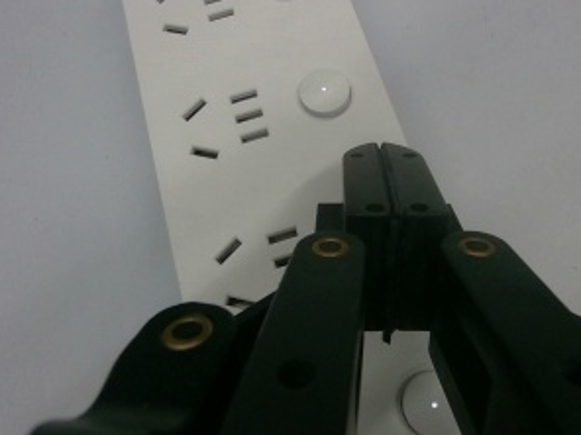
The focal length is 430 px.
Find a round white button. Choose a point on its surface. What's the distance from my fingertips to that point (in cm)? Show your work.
Where the fingertips would meet: at (368, 183), depth ≈ 10.8 cm
Round white button: at (324, 93), depth ≈ 11.8 cm
Ahead = object depth − fingertip depth = 11.8 − 10.8 = 1.0 cm
Right of the fingertips ≈ -1.2 cm
Down from the fingertips ≈ -2.5 cm
Distance = √(ahead² + right² + down²) = √(1.0² + (-1.2)² + (-2.5)²) = 2.9 cm
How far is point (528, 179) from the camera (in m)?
0.146
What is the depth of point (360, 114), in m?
0.117
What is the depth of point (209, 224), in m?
0.110
